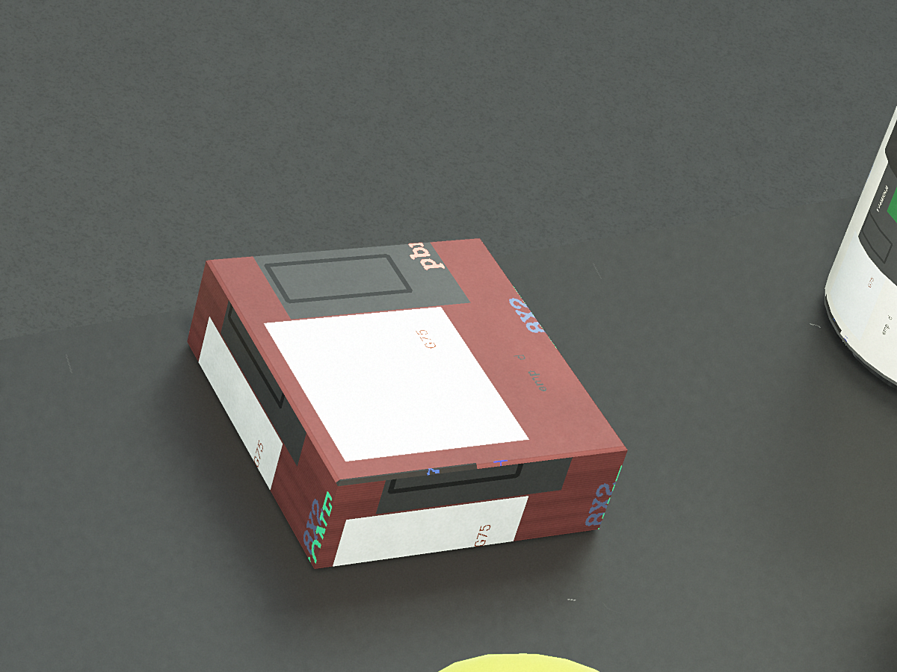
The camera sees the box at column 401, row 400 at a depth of 0.64 metres.
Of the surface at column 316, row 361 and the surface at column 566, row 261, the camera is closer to the surface at column 316, row 361.
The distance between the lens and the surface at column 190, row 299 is 1.93 metres.
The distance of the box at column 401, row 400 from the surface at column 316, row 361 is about 0.02 metres.
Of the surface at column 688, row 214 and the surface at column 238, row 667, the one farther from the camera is the surface at column 688, row 214.
